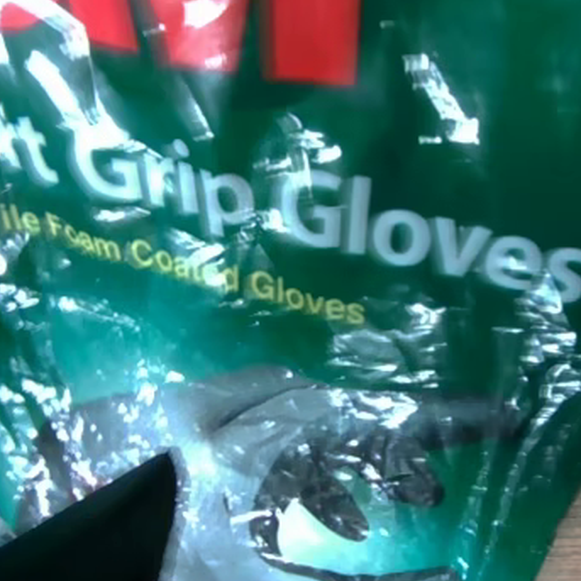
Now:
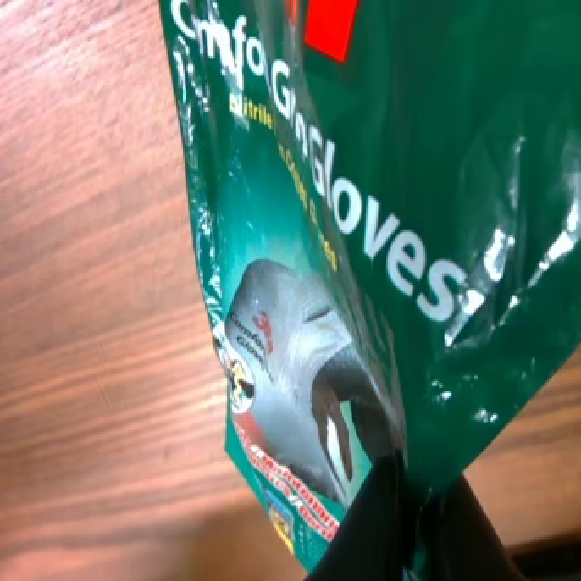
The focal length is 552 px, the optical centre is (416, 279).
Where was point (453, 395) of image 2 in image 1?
moved
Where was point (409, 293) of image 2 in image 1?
moved
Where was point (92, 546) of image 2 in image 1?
out of view
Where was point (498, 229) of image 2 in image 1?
moved
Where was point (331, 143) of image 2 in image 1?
moved
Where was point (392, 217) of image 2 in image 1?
moved
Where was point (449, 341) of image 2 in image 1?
moved
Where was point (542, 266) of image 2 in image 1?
moved
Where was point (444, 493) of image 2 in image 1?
on the gripper
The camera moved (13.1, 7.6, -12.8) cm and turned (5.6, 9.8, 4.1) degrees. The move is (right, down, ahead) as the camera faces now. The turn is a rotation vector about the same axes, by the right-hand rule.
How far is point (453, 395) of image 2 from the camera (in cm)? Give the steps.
Same point in image 1: it moved, so can't triangulate
Estimated depth ≈ 7.0 cm
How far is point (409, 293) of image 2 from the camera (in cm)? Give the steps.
Same point in image 1: it moved, so can't triangulate
Estimated depth ≈ 7.2 cm
